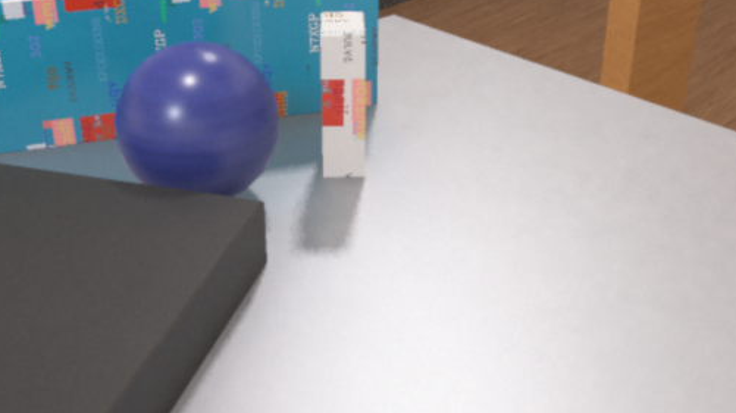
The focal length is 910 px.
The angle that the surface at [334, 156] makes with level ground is 90 deg.
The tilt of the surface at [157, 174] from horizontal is 77 deg.
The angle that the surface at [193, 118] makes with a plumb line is 27 deg.
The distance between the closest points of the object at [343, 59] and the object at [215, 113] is 1.9 cm.
